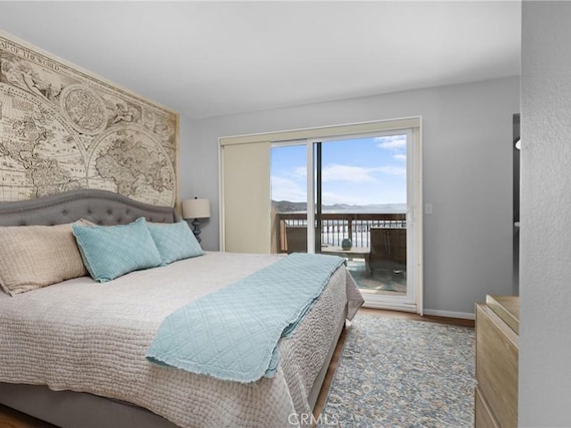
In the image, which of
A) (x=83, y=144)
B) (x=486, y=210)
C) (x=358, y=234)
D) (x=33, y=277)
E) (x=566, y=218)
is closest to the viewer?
(x=566, y=218)

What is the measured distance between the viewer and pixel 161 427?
112 cm

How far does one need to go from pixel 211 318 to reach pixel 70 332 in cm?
68

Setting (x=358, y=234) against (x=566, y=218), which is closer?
(x=566, y=218)

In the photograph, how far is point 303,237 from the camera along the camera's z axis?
3736 mm

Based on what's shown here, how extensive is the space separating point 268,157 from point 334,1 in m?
2.05

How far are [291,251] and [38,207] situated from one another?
2.66 metres

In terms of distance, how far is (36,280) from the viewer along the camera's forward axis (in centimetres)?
161

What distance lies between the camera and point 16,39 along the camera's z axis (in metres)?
2.02

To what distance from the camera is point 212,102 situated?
3.38 metres

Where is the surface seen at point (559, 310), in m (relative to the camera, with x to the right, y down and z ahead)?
(0.45, 0.16, 0.49)

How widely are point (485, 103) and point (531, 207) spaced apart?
301cm

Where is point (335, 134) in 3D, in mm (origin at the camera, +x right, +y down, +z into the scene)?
(588, -941, 3415)

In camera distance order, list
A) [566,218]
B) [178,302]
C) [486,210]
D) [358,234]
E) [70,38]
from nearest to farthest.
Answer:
[566,218]
[178,302]
[70,38]
[486,210]
[358,234]

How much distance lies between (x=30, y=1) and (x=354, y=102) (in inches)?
114

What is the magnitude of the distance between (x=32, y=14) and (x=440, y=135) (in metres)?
3.55

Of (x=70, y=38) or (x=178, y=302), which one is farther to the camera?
(x=70, y=38)

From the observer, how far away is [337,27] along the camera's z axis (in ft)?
6.66

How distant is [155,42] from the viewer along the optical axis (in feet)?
7.00

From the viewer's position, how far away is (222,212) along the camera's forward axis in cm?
391

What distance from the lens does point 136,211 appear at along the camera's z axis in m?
2.95

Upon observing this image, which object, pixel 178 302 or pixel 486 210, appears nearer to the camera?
pixel 178 302

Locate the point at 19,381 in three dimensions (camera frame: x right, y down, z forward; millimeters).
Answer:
(-1280, 806, 1319)
